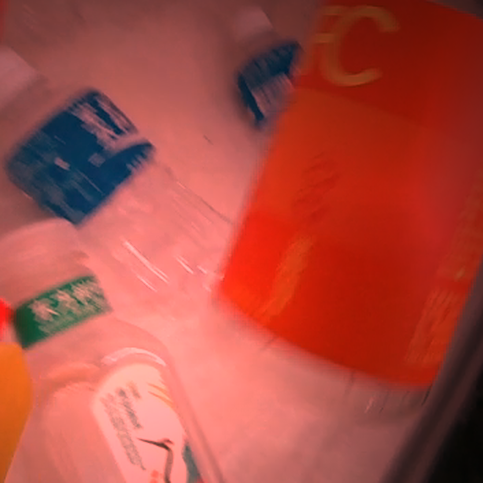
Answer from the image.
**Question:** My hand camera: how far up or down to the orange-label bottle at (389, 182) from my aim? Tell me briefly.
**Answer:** Go 0.9 inches up.

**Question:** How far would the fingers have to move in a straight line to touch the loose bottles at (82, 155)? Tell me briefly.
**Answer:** 7.2 inches.

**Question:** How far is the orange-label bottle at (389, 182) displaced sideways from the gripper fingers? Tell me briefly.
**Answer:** My estimate is 0.7 inches right.

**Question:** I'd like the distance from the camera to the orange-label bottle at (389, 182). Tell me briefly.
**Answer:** Depth: 4.2 inches.

